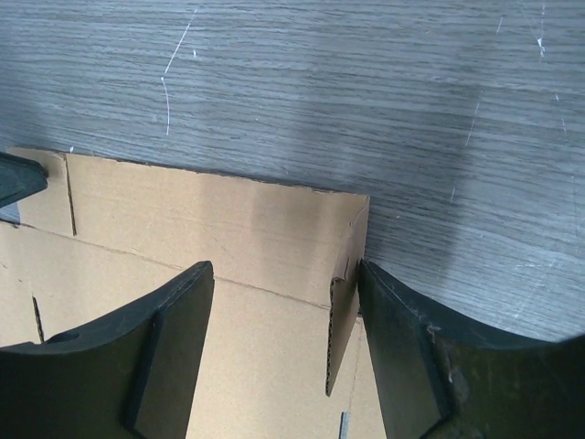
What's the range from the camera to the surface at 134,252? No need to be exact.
Around 23 centimetres.
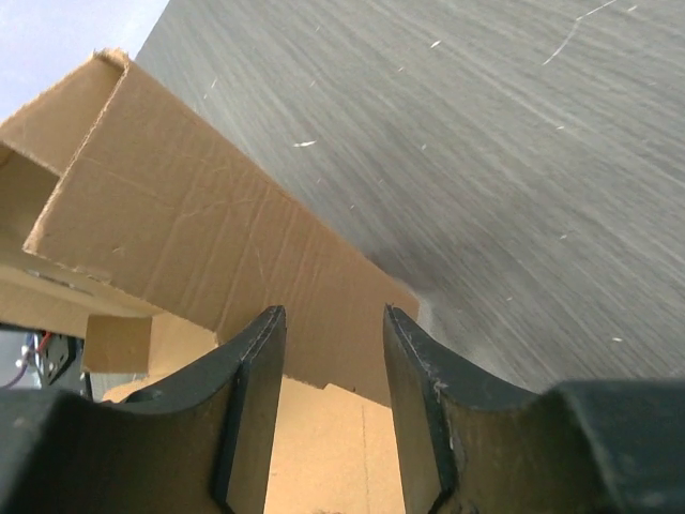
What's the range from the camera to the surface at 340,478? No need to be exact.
Around 25 centimetres.
